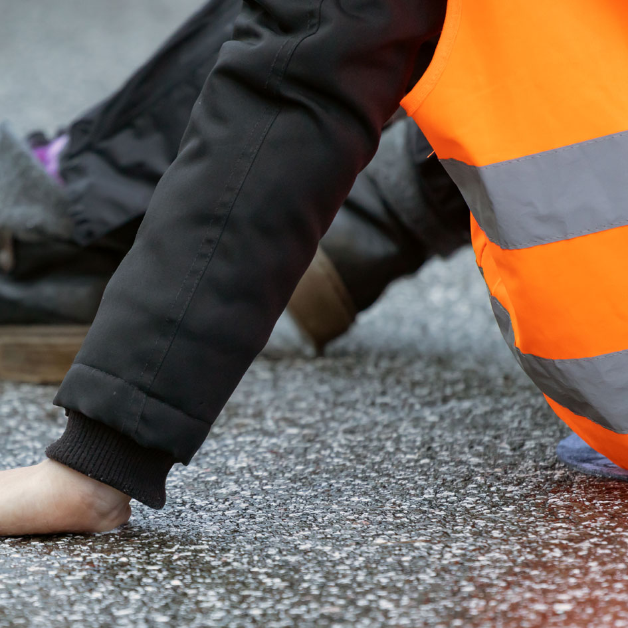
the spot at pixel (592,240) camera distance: 82.1 centimetres
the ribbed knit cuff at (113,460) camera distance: 84.2 centimetres
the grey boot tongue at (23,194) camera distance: 121.4 centimetres
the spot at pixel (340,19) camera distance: 81.0 centimetres
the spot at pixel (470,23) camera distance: 81.5 centimetres
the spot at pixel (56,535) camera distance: 87.8 centimetres
